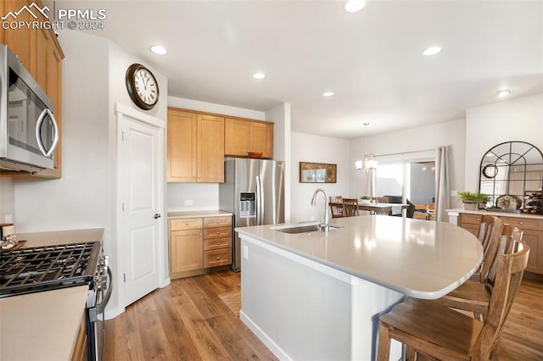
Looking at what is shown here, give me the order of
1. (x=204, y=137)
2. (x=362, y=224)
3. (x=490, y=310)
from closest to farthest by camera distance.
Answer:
(x=490, y=310) → (x=362, y=224) → (x=204, y=137)

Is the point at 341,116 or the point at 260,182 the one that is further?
the point at 341,116

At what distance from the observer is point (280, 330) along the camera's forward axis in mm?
1888

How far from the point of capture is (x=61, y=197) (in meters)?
2.27

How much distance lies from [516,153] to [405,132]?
242cm

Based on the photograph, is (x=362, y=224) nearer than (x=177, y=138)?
Yes

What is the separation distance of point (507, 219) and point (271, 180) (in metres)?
3.53

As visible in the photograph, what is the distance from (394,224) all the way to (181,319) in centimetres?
236

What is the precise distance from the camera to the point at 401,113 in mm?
4879

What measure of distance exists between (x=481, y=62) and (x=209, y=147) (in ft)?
11.9

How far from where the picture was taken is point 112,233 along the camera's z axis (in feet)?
8.15

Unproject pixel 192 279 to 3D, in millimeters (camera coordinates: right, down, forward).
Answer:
(-1130, 1408, 3543)

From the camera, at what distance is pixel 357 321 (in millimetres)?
1340

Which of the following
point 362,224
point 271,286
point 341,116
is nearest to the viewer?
point 271,286

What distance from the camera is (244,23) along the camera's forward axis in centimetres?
215

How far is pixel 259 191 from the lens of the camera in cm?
400

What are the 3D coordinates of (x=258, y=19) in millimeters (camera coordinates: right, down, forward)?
(-110, -1355, 2086)

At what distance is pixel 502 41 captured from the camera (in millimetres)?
2391

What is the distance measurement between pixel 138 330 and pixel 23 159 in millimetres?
1878

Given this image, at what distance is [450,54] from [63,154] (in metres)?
3.98

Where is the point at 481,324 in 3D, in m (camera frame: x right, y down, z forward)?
(1.09, 0.74, 1.29)

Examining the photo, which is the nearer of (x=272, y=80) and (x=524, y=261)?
(x=524, y=261)

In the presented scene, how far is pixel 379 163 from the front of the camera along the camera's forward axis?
676cm
